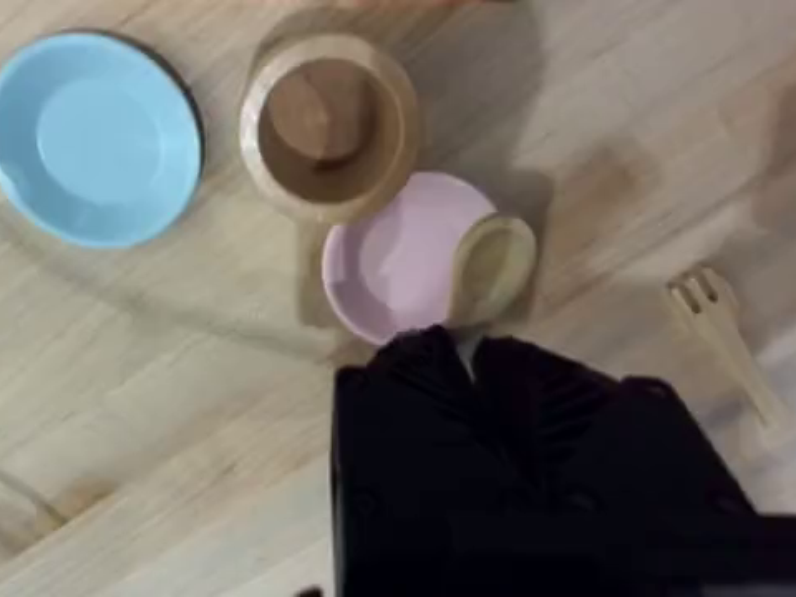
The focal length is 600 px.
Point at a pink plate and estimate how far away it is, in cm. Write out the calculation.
Pixel: (387, 251)
Edge pixels: (360, 335), (434, 172)
Size in the image = sqrt((434 - 360)^2 + (335 - 172)^2) = 179 px
Real size: about 7.7 cm
Depth = focal length * real size / size in the image = 600 * 7.7 / 179 = 25.8 cm
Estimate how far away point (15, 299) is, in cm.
26.3
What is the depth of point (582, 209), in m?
0.263
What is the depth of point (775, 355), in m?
0.300
